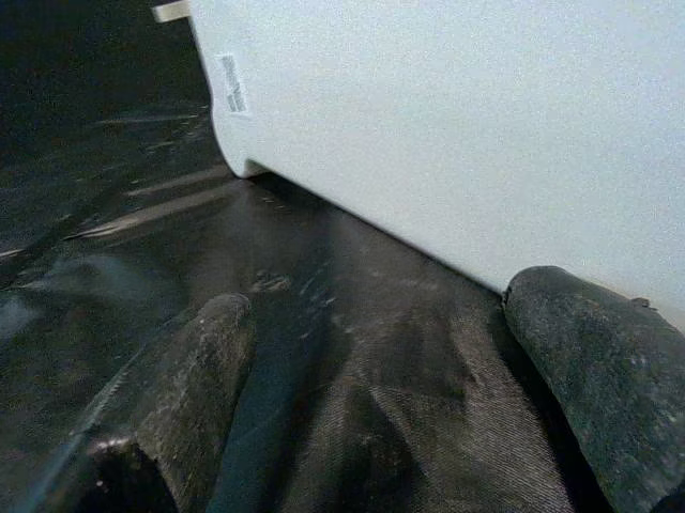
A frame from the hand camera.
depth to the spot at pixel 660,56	7.1 cm
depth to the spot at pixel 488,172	10.7 cm
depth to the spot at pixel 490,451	9.5 cm
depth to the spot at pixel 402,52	11.3 cm
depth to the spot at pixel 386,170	14.6 cm
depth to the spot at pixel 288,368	12.8 cm
